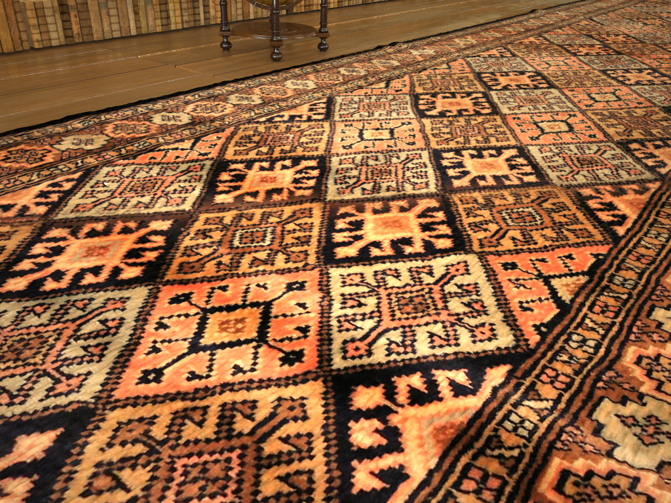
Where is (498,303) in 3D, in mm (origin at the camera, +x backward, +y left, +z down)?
(-2382, -670, 166)

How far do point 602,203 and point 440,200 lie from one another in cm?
92

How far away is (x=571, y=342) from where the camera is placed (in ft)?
7.13

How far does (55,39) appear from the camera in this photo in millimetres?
6300

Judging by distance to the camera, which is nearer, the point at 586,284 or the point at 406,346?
the point at 406,346

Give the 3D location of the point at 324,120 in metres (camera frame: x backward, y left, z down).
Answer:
(-4.41, 0.08, -1.09)

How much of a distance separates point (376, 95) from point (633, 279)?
308 centimetres

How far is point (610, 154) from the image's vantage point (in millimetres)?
3993

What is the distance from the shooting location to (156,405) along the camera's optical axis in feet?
6.01

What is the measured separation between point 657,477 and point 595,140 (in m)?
3.13

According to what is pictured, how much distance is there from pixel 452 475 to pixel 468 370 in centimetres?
46

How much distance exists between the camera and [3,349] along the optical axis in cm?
203

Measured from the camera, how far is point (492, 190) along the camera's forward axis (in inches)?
133

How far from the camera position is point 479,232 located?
290 centimetres

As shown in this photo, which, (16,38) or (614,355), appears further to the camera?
(16,38)

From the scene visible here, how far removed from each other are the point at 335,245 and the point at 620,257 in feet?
4.41

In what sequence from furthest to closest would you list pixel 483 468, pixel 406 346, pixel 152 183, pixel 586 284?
pixel 152 183
pixel 586 284
pixel 406 346
pixel 483 468

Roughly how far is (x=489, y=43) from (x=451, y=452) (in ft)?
22.3

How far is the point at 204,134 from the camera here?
404 cm

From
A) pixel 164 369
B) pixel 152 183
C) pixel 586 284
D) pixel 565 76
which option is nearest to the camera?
pixel 164 369

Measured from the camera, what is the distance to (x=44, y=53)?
6144 mm

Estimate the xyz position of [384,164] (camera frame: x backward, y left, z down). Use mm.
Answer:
(-3664, -308, -621)

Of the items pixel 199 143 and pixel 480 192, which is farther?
pixel 199 143
